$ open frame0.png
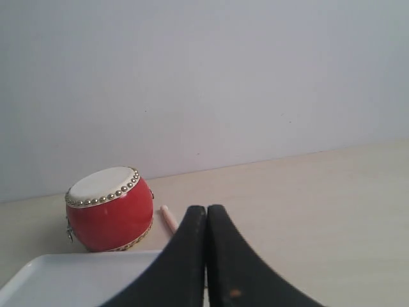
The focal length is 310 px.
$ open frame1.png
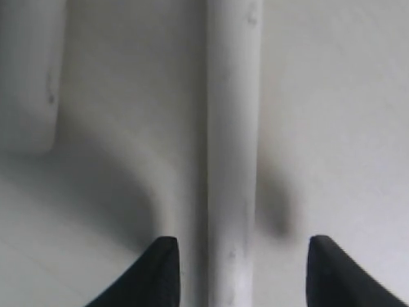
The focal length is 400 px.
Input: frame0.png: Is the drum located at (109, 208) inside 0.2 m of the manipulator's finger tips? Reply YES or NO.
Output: NO.
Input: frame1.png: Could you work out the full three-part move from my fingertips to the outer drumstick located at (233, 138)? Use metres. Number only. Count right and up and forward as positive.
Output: (-0.003, +0.037, +0.010)
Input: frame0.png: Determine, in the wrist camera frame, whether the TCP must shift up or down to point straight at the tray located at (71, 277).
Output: down
